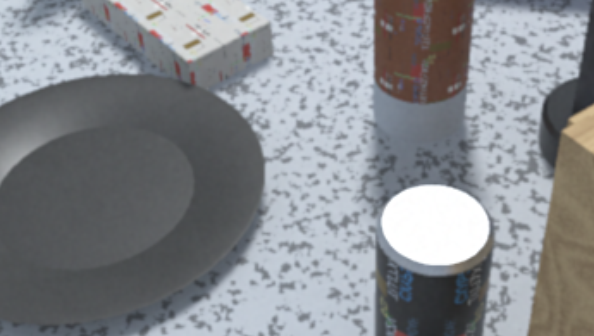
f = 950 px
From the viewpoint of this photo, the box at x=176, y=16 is 84 cm away.
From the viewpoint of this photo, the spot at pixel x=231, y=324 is 64 cm away.
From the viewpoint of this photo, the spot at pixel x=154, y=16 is 84 cm away.
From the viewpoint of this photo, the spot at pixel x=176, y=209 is 71 cm away.
